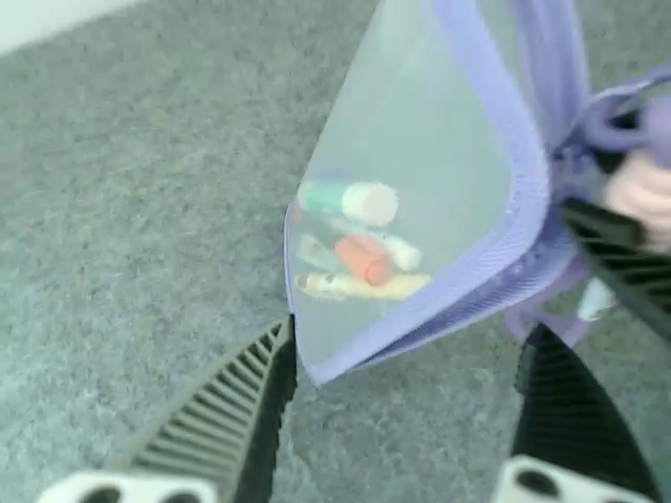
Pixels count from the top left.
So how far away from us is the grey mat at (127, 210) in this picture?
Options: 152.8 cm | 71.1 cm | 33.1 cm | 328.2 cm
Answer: 33.1 cm
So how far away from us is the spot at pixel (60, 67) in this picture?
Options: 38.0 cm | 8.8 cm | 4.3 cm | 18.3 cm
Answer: 38.0 cm
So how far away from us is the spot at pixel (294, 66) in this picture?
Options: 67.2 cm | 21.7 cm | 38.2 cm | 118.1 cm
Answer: 38.2 cm
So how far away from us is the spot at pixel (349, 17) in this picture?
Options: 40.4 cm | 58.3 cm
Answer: 40.4 cm
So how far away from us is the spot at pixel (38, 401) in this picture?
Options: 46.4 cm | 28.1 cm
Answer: 28.1 cm
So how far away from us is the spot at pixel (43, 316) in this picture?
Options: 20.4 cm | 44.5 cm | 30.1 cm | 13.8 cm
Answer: 30.1 cm
